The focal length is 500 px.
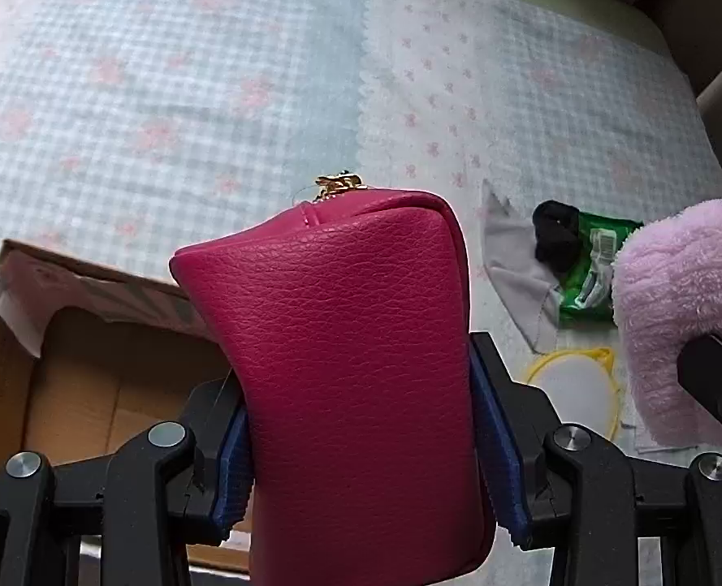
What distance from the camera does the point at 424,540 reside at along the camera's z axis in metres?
0.101

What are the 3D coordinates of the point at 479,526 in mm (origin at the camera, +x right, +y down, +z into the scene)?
(26, 55, 104)

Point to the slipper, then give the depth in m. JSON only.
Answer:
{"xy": [693, 304], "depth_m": 0.126}

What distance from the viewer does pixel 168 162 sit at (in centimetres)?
43.7

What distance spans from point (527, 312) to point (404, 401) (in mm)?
387

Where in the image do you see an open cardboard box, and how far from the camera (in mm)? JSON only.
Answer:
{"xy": [86, 385], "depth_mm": 359}

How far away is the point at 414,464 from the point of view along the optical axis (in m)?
0.098

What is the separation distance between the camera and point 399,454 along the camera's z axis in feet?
0.318

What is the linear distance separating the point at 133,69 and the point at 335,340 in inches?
19.62

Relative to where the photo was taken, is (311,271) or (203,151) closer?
(311,271)

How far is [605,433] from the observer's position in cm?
41.5

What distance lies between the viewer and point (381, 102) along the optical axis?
0.499m

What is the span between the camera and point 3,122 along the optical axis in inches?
16.21

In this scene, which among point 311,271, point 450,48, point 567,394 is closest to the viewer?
point 311,271

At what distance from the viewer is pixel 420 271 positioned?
0.325 ft

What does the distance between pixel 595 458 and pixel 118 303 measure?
1.133 feet

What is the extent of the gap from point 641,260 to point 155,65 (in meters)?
0.505

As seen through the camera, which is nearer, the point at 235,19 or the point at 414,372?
the point at 414,372

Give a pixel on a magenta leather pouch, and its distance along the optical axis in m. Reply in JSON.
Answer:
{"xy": [354, 402], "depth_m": 0.094}

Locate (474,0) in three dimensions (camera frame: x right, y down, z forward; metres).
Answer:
(0.154, -0.388, 0.574)
